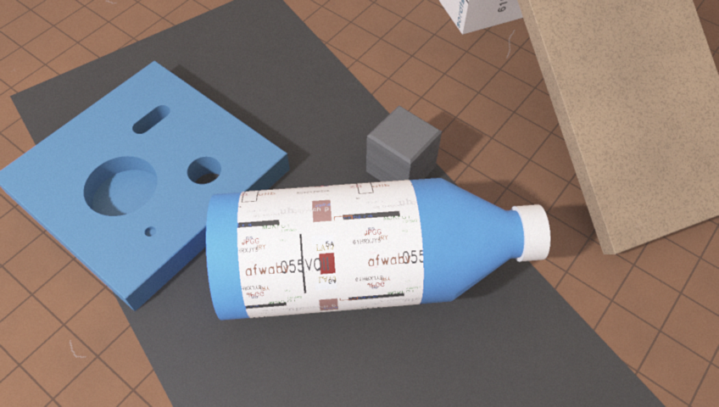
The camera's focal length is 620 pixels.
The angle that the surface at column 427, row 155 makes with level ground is 90 degrees.
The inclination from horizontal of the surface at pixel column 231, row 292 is 61 degrees.
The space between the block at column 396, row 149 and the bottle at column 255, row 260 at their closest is 1.5 centimeters.
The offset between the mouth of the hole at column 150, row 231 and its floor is 0.3 centimeters.
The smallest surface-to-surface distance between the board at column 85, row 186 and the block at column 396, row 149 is 4.9 centimeters.
